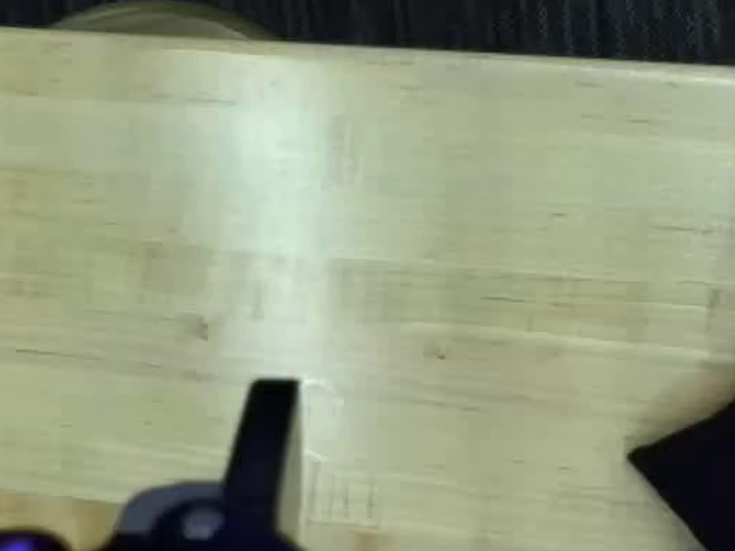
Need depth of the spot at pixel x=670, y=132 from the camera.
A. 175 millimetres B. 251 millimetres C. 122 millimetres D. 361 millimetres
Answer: D
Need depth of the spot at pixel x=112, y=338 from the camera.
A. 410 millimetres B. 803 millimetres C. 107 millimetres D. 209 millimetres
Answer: A
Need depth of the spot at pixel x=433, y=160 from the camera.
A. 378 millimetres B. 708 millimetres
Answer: A
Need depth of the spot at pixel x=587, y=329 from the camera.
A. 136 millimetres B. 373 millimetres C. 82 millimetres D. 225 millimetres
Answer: B
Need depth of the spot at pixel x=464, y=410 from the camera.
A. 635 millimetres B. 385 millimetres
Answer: B
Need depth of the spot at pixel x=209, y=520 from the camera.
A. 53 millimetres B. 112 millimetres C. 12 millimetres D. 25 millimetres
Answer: B
